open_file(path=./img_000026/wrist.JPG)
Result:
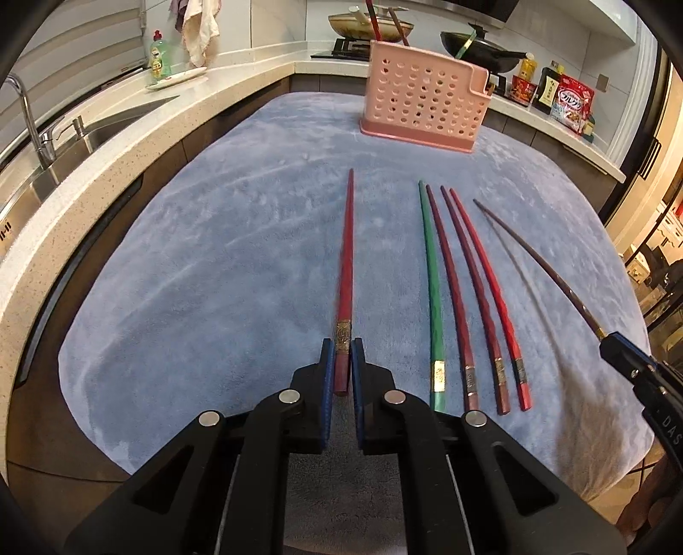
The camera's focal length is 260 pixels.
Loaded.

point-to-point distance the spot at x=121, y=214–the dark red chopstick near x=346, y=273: 277 mm
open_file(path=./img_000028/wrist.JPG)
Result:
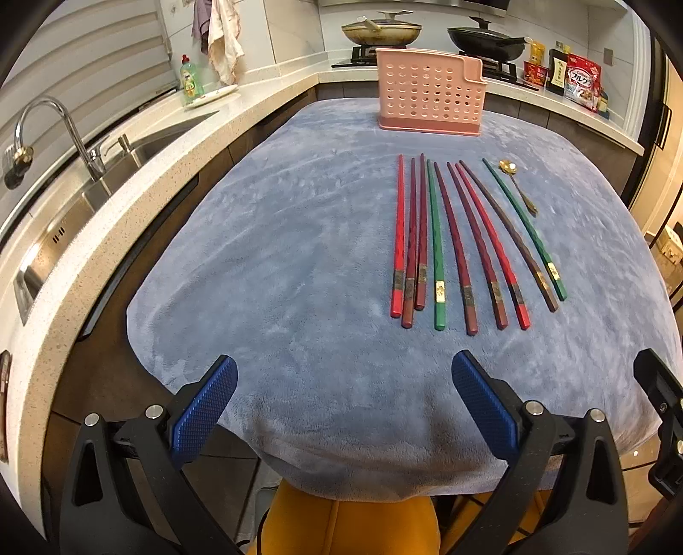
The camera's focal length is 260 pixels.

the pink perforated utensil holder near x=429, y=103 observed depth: 343 mm
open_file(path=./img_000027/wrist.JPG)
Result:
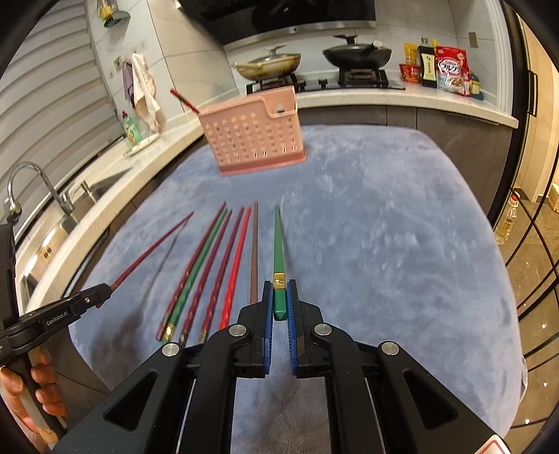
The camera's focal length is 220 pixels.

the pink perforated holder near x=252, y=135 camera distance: 373 mm
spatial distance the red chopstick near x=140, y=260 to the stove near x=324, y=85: 868 mm
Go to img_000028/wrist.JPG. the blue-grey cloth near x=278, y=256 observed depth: 232 mm
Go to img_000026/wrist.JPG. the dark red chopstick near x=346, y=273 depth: 189 mm
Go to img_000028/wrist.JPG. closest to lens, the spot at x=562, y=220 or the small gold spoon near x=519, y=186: The spot at x=562, y=220
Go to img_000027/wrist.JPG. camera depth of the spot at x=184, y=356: 61 mm
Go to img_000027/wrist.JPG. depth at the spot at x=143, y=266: 297 mm
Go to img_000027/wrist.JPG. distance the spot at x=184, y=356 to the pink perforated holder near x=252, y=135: 386 mm
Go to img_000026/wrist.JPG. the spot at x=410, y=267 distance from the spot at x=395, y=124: 250 mm
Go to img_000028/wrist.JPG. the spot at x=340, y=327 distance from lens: 184 mm
